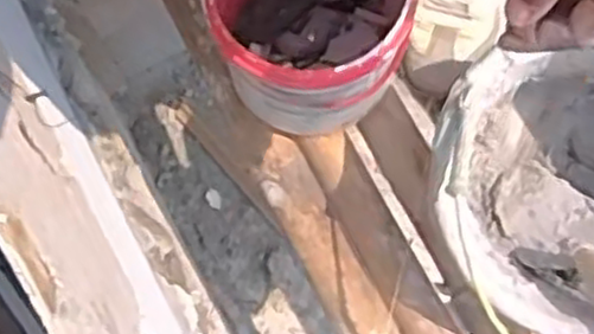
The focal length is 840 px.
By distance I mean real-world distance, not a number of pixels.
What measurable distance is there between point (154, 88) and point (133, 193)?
2.025 ft

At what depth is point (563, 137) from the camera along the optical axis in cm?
89.5

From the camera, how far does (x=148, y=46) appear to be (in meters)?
1.52

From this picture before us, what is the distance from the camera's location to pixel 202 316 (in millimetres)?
898

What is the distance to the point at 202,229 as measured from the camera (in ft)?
4.82

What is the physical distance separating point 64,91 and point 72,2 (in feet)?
0.93

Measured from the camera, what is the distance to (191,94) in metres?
1.52

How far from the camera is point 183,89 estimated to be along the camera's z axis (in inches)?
59.89

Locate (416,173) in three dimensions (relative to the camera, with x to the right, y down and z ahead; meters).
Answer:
(0.123, 0.006, 0.872)

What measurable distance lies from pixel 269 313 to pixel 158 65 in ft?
1.60

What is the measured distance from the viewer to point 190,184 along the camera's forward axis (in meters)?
1.48

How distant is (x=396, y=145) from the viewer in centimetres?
88.3

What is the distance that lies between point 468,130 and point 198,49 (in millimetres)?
326

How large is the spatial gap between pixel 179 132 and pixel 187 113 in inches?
1.55

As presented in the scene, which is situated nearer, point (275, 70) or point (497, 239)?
point (275, 70)

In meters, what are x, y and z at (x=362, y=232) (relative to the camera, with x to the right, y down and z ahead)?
(0.067, 0.068, 0.875)

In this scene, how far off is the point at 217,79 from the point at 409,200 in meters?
0.24

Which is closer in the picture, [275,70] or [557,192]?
[275,70]

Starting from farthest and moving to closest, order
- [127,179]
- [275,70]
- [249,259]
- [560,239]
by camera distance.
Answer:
[249,259]
[127,179]
[560,239]
[275,70]

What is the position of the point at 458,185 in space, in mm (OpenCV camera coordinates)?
(133, 15, 705)

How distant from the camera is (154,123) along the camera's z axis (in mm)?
1499

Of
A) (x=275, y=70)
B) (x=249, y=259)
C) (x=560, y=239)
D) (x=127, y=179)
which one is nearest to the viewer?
(x=275, y=70)

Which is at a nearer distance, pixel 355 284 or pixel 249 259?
pixel 355 284
